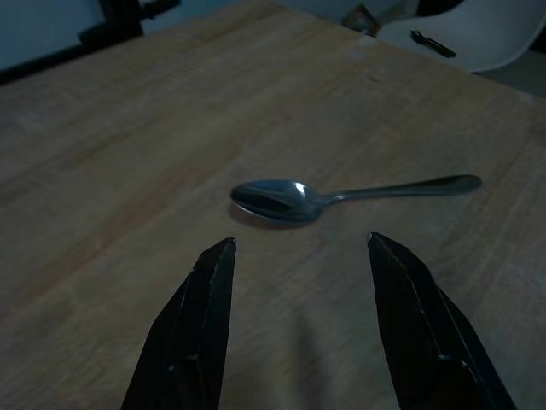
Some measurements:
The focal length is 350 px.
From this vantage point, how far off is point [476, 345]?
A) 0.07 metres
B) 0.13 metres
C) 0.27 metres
A
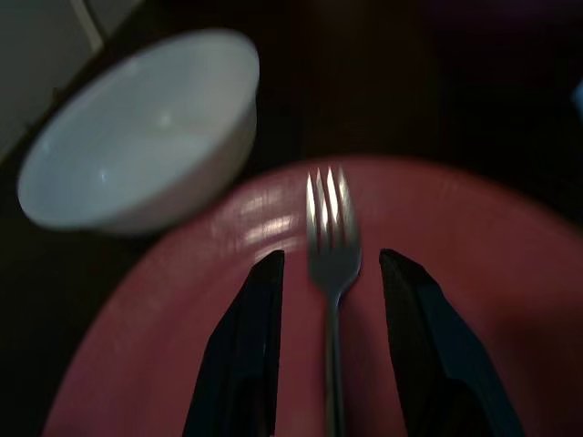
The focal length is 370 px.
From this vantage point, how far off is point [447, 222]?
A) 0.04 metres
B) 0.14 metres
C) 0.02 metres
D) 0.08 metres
B
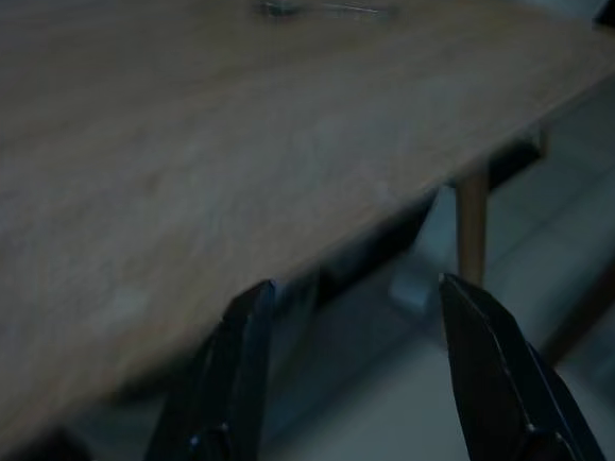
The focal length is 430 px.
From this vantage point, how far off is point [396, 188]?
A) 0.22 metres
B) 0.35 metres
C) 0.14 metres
B
